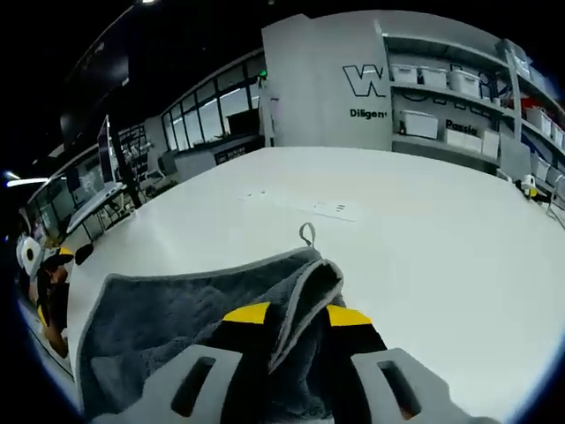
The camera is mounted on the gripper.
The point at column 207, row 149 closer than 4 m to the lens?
Yep.
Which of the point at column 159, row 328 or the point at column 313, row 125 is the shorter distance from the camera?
Pretty sure it's the point at column 159, row 328.
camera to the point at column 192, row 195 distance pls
Around 0.54 m.
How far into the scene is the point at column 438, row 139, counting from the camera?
The camera is 1.48 m from the point at column 438, row 139.
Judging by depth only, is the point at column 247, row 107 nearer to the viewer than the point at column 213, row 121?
Yep.
